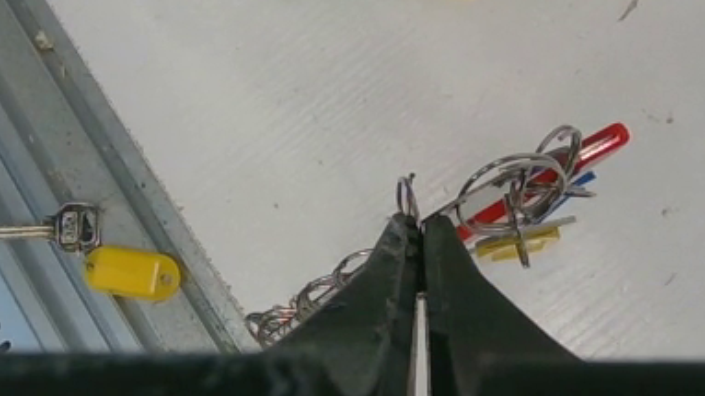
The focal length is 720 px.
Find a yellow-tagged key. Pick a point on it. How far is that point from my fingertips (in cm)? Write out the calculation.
Where the fingertips would meet: pixel (422, 228), depth ~ 14.9 cm
Yellow-tagged key: pixel (138, 275), depth ~ 33.8 cm
Ahead = object depth - fingertip depth = 33.8 - 14.9 = 18.9 cm
Right of the fingertips ~ -13.6 cm
Down from the fingertips ~ 4.5 cm
Distance = sqrt(ahead**2 + right**2 + down**2) = sqrt(18.9**2 + (-13.6)**2 + 4.5**2) = 23.7 cm
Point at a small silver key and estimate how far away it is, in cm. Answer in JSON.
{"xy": [72, 229], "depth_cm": 34.7}
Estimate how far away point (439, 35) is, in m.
0.35
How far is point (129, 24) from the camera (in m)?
0.36
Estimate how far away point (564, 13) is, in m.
0.35
